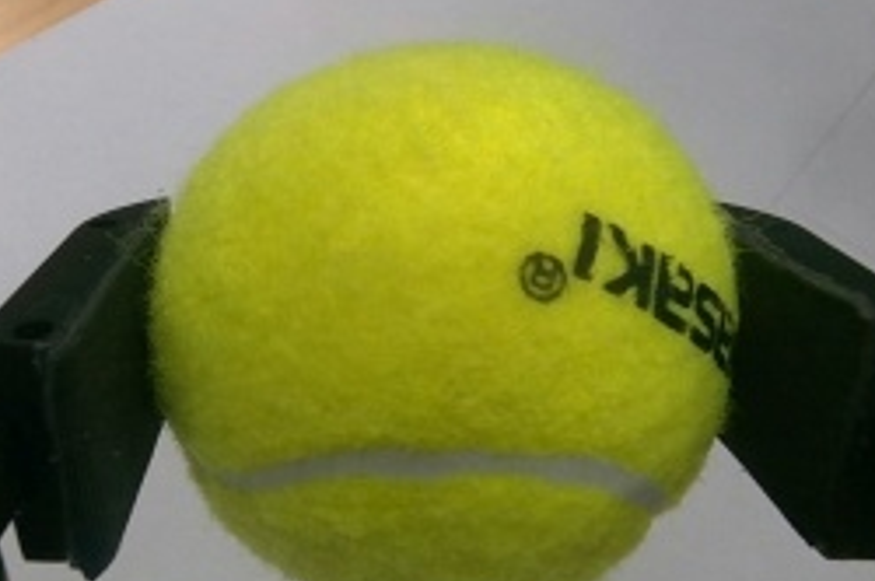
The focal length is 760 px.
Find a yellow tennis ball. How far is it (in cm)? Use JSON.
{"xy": [446, 316], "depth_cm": 7.5}
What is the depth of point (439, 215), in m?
0.076
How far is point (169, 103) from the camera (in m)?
0.327
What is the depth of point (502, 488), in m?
0.077
